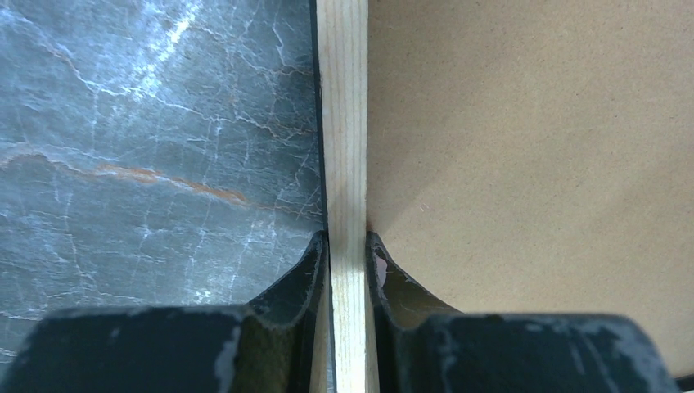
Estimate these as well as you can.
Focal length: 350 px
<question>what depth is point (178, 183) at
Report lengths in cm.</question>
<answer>13.3 centimeters</answer>
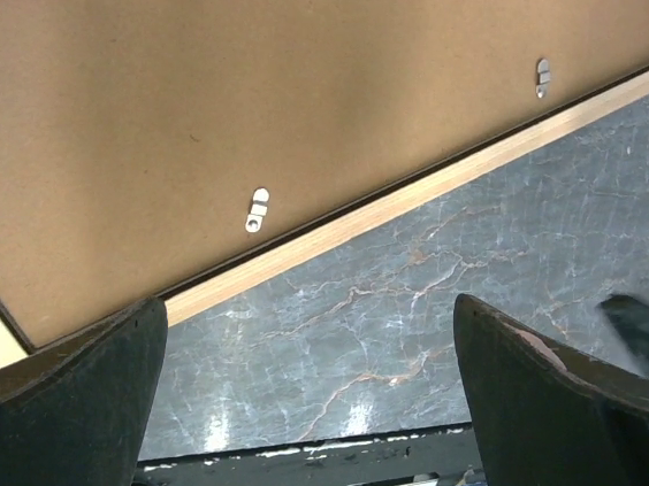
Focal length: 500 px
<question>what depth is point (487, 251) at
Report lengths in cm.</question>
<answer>33.7 centimeters</answer>
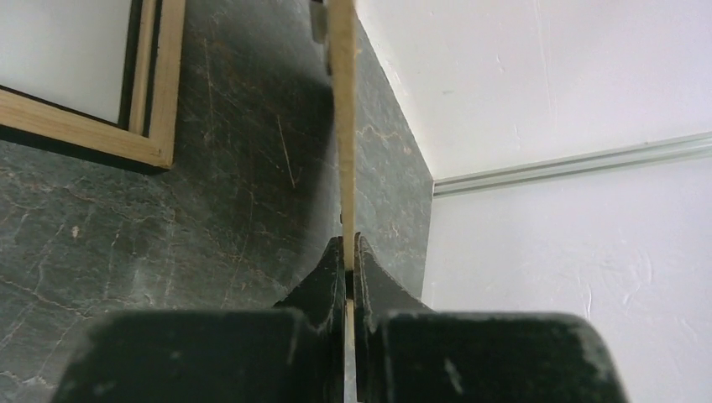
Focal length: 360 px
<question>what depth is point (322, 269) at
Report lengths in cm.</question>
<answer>10.5 centimeters</answer>
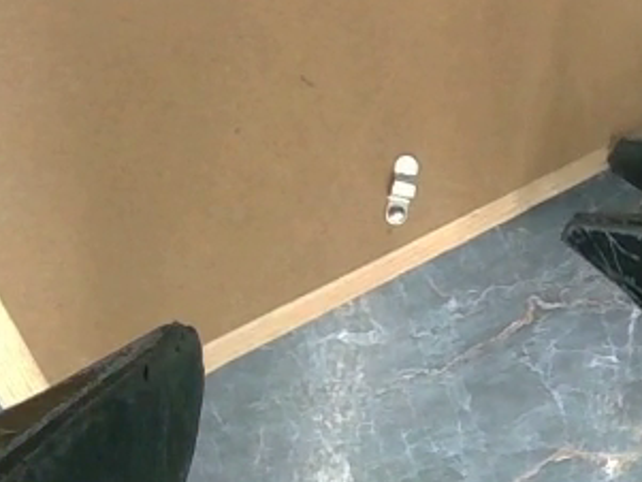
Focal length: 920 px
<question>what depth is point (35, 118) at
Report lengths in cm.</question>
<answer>28.1 centimeters</answer>
